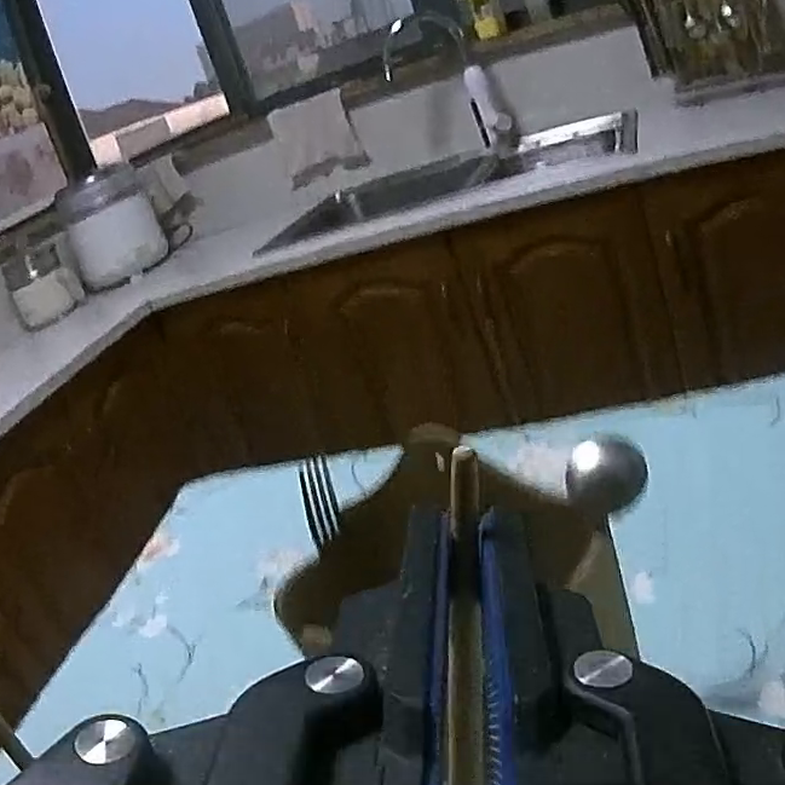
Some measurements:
1. Width across the spoon at pixel 610,469, please. Roughly is fine.
0.04 metres
2. How much distance separates the camera from the spoon at pixel 610,469? Roughly is fine.
0.31 metres
3. How far off is the wooden utensil holder at pixel 428,461 from whoever took this picture? Roughly is fine.
0.33 metres
